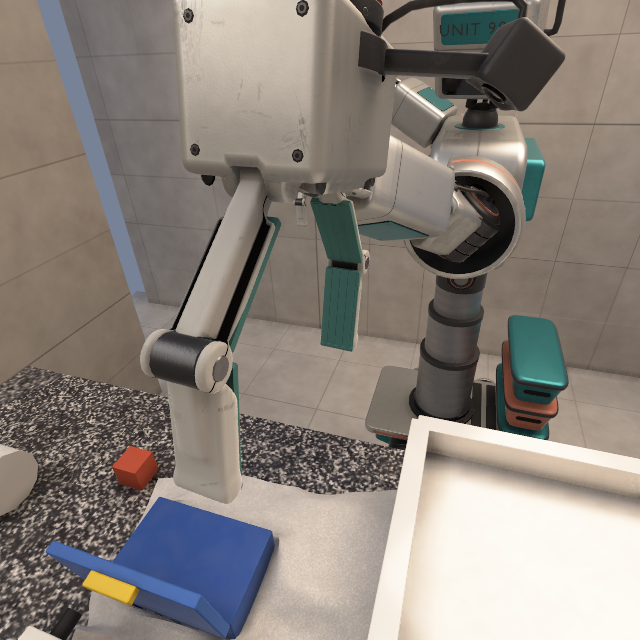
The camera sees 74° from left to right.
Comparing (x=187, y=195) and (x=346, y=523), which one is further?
(x=187, y=195)

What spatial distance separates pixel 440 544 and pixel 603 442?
5.614 feet

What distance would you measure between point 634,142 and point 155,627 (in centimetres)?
216.3

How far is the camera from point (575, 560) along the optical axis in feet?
1.778

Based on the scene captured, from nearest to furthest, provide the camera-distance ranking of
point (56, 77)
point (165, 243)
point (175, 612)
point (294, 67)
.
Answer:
point (294, 67) → point (175, 612) → point (56, 77) → point (165, 243)

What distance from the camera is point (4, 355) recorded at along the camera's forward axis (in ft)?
4.647

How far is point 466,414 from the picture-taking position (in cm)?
127.4

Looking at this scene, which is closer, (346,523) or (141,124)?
(346,523)

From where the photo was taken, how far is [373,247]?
2289mm

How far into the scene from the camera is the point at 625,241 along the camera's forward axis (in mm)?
1894

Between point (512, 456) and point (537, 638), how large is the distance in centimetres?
22.9

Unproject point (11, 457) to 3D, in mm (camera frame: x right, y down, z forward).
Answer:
(-526, 234, 728)

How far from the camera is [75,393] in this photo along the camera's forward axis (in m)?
0.996

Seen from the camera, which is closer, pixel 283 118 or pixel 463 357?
pixel 283 118

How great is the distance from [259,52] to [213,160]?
0.039m

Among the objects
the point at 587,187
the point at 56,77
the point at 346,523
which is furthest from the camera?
the point at 587,187

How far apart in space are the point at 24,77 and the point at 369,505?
1.615 m

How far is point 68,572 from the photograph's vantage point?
2.140 ft

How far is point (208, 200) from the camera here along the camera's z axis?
245.8cm

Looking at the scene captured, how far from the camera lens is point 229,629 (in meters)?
0.538

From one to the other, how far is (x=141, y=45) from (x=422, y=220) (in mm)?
2203

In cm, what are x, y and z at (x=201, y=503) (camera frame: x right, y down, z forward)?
(-19.9, 30.9, 71.8)

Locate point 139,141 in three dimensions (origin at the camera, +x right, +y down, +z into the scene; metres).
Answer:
(-1.013, -1.002, 2.396)
